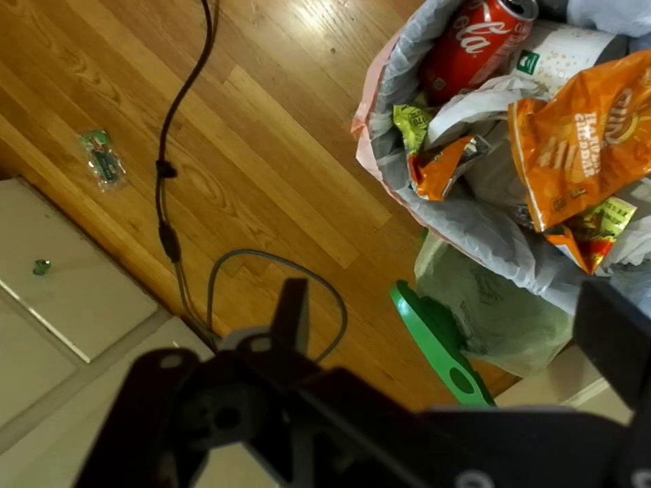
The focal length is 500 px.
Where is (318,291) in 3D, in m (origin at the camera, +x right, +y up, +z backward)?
(-0.016, -0.109, -1.153)

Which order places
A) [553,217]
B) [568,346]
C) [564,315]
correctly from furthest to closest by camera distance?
[568,346] > [564,315] > [553,217]

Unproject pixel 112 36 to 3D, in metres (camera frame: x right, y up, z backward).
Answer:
(-0.454, 0.444, -1.086)

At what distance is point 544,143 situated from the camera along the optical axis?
41.9cm

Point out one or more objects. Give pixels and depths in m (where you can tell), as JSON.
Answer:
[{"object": "orange chip bag", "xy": [599, 133], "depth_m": 0.411}, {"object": "cable", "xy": [166, 170]}, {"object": "translucent bag", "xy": [491, 306], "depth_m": 0.804}]

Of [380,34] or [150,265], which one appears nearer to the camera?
[380,34]

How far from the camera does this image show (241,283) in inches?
47.79

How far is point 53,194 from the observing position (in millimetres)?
1283

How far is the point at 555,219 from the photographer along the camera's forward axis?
1.461 feet

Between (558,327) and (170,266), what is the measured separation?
903mm

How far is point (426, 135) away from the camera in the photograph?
0.466 metres

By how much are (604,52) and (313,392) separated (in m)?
0.475

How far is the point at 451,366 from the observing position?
0.625 meters

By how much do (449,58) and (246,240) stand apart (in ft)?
2.499

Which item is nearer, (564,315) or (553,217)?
(553,217)

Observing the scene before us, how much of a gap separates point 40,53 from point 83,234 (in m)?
0.427

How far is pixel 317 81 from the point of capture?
0.986 metres

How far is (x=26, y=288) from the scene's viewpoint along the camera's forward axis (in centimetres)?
107.7
